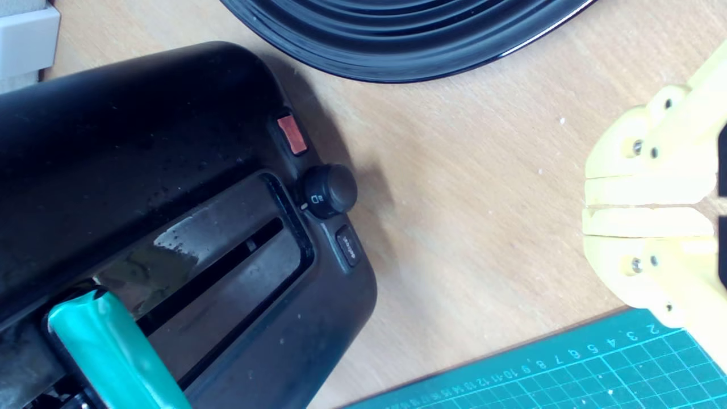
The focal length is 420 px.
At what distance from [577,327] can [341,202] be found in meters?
0.223

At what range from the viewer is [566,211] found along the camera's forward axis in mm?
319

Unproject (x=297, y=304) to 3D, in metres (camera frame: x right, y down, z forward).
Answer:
(-0.039, 0.065, 0.304)

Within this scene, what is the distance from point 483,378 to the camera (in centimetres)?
41.8

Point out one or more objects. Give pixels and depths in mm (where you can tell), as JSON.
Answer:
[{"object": "green cutting mat", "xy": [567, 368], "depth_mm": 371}, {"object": "glossy black plate", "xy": [397, 51], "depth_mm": 319}, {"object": "round dial", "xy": [329, 190], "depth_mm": 323}, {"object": "teal lever knob", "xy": [116, 353]}]

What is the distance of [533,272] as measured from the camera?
35.1cm

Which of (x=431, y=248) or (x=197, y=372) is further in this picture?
(x=431, y=248)

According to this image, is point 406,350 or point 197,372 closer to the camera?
point 197,372

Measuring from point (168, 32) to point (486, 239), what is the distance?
1.264ft

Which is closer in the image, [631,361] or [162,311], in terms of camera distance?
[162,311]

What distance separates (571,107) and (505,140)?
0.157 ft

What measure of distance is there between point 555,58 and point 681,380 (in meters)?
0.273

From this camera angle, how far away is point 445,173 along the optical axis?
1.159ft

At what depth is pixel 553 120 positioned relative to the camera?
298mm

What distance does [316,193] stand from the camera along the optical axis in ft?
1.072

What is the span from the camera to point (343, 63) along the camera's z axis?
34.1cm

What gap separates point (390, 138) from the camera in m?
0.365

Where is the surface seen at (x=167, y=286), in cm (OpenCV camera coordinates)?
(-10.4, 4.0, 23.8)
